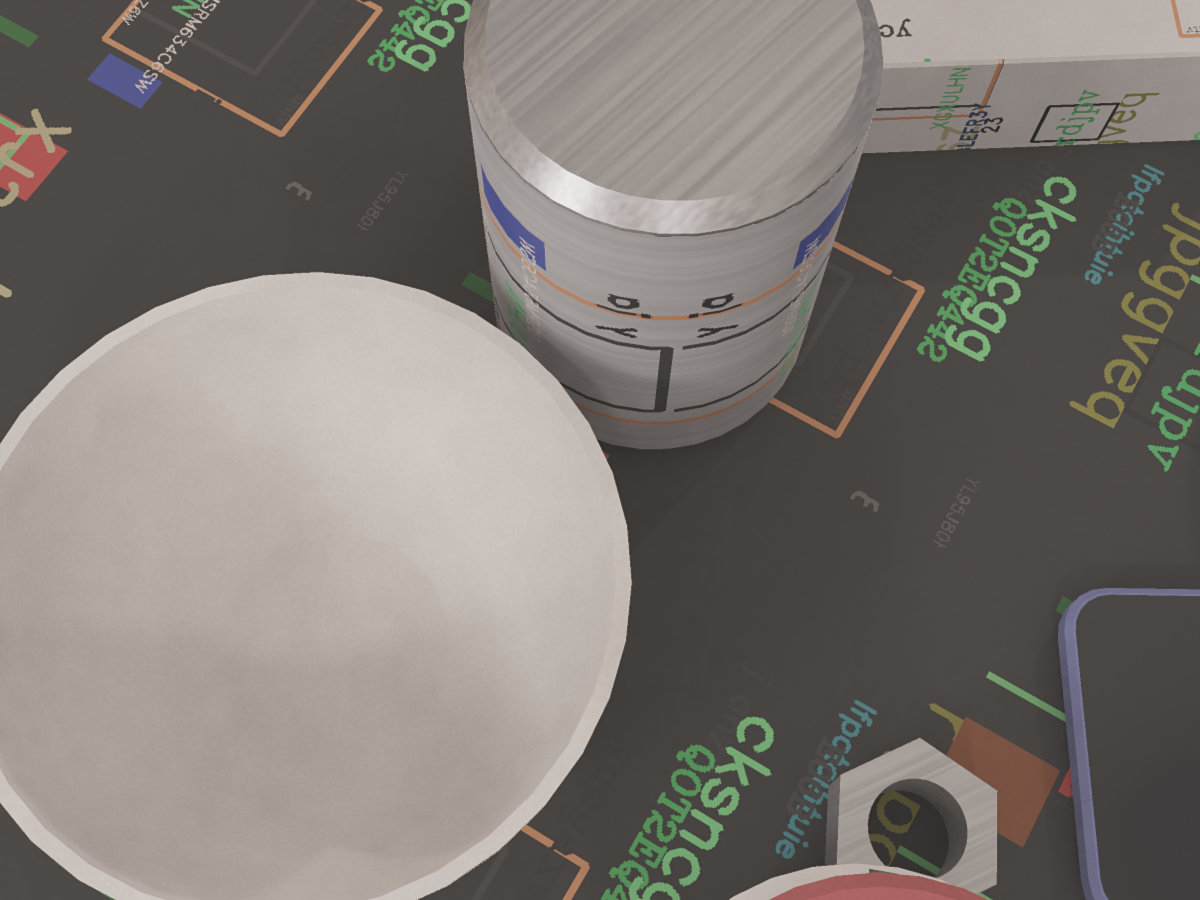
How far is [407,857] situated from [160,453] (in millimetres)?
102

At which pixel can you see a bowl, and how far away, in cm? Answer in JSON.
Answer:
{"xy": [300, 596], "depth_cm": 33.5}

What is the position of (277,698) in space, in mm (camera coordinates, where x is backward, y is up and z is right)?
(-327, -54, -70)

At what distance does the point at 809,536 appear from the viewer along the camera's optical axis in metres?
0.345

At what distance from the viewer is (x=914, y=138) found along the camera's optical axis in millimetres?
375

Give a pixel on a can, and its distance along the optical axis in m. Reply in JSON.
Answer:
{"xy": [666, 193], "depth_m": 0.251}

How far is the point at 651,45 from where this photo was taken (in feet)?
0.858

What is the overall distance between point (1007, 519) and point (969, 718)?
4.8 cm

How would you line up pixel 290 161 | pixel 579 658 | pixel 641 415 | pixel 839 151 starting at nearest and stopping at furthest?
pixel 839 151, pixel 579 658, pixel 641 415, pixel 290 161

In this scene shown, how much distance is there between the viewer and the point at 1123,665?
32.7cm

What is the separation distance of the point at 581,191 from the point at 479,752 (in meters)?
0.125

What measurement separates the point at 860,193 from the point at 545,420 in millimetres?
118

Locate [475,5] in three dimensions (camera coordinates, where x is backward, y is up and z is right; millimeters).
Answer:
(-268, 79, -22)

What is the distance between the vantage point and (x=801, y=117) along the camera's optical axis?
0.842ft

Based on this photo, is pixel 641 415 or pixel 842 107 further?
pixel 641 415

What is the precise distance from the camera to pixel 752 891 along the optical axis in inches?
8.60

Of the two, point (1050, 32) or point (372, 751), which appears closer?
point (372, 751)

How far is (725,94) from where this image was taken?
10.16 inches

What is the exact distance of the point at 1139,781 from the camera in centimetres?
31.8
